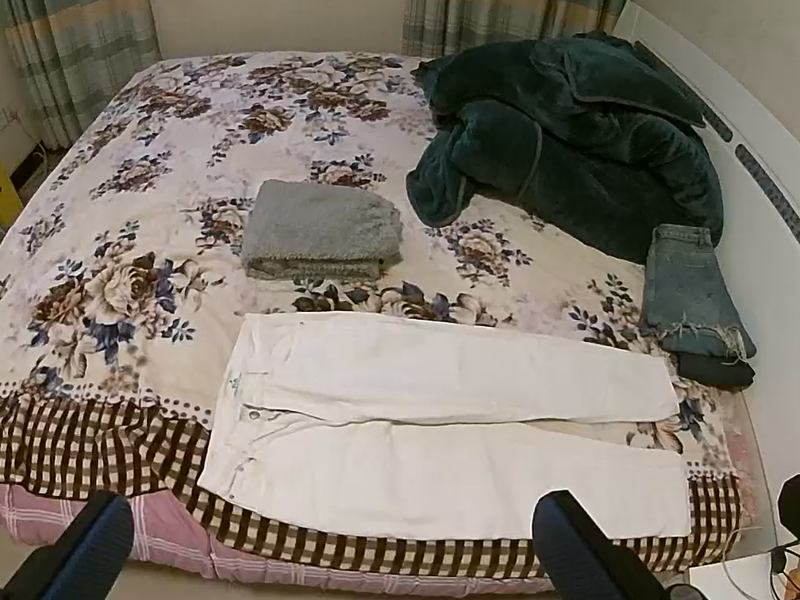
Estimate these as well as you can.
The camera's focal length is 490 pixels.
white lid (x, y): not in this picture
folded grey garment visible: yes
estimated depth of the bed at pixel column 137, row 226: 106 centimeters
dark garment in view: yes
